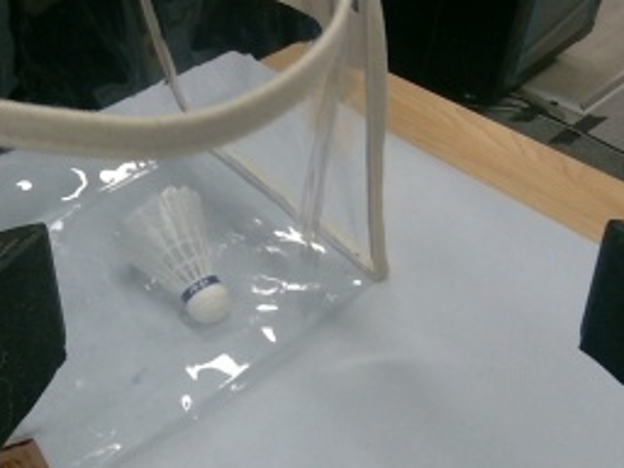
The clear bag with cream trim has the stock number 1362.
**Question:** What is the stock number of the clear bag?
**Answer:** 1362

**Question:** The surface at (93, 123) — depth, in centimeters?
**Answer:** 10.9

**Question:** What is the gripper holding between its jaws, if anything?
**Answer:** Nothing

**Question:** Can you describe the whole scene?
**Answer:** A clear plastic bag with cream trim sits on a pale surface, with a white shuttlecock inside it. Dark gripper jaws show at the left and right edges of the view. A light wooden edge runs along the upper right, with dark objects and the floor beyond it.

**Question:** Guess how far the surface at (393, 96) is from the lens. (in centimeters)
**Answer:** 53.0

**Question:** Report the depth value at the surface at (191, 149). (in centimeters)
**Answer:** 11.6

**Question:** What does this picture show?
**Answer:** A white shuttlecock lies inside a clear plastic bag with cream-coloured edging, between the dark jaws of an open gripper.

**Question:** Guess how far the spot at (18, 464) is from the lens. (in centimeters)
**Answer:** 21.8

